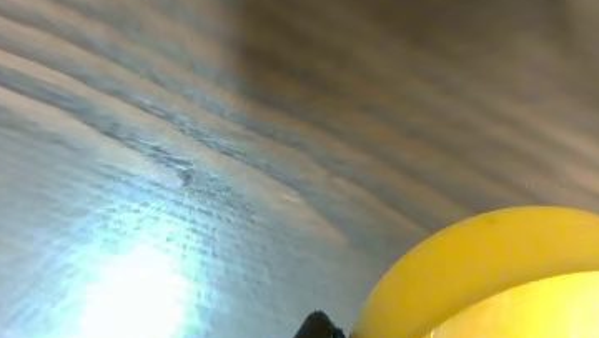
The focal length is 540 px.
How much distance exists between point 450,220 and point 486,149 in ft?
0.097

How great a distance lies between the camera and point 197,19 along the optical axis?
17.3cm

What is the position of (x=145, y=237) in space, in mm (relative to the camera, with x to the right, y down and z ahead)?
(-50, 23, 187)

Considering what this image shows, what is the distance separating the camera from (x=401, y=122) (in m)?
0.186

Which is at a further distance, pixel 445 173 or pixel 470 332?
pixel 445 173

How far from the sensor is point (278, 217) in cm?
18.9

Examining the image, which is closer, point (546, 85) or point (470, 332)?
point (470, 332)

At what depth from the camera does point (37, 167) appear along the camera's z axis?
179mm

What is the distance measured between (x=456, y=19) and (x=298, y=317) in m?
0.119

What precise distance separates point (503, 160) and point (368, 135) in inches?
2.03

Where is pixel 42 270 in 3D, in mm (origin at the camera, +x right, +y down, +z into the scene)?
(-83, 33, 186)

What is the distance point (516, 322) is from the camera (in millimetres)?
114

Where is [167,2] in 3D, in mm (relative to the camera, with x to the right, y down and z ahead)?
(-40, -52, 172)

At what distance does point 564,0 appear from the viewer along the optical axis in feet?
0.594

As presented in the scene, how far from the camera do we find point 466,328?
0.114 m

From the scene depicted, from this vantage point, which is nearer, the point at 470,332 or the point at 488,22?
the point at 470,332

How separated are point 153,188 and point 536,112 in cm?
13.7

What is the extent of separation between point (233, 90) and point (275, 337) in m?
0.089

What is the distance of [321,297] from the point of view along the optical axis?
0.197 m

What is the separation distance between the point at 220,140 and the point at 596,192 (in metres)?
0.142

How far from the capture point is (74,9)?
170 mm
